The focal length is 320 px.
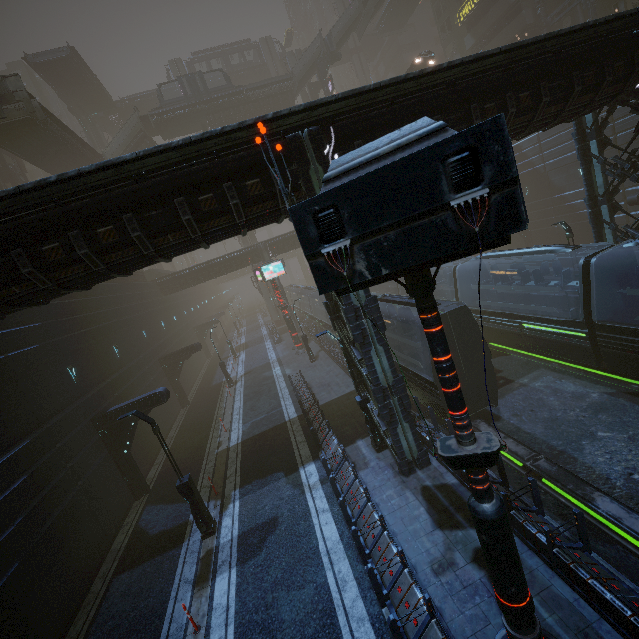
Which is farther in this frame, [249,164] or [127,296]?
[127,296]

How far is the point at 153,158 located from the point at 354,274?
662 centimetres

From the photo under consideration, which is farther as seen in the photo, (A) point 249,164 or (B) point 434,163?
(A) point 249,164

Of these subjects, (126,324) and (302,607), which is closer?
(302,607)

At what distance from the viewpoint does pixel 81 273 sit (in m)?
8.69

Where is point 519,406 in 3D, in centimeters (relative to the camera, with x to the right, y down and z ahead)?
(923, 403, 1473)

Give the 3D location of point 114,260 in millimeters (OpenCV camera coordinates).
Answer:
(-5659, -1639, 8812)

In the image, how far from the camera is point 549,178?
99.6 feet

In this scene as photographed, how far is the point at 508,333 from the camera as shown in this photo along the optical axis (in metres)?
17.8

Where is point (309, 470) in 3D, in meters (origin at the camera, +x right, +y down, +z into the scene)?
(-0.46, 6.60, 13.95)

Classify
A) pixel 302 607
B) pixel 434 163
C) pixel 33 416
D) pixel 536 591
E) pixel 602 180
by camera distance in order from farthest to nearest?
pixel 602 180, pixel 33 416, pixel 302 607, pixel 536 591, pixel 434 163

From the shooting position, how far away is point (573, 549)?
7250 mm

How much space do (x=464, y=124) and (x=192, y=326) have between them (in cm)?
4308

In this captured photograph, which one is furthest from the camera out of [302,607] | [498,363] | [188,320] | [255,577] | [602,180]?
[188,320]

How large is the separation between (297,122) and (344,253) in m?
6.61

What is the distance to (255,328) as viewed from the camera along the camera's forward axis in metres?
56.8

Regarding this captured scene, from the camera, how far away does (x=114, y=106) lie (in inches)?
1965

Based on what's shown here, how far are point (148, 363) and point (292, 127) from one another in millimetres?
22388

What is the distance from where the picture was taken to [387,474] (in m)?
12.1

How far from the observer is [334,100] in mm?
8289

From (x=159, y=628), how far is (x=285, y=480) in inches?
232

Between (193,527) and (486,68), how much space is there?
19650 millimetres

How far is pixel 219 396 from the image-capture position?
27.9m
